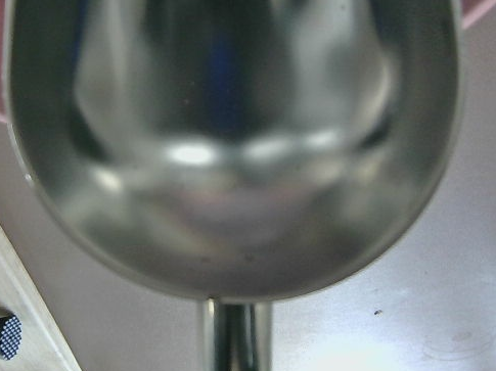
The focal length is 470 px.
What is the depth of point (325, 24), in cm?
12.3
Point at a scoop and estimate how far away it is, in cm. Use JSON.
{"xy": [234, 83], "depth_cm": 12.7}
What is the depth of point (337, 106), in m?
0.12
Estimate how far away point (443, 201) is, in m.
0.29
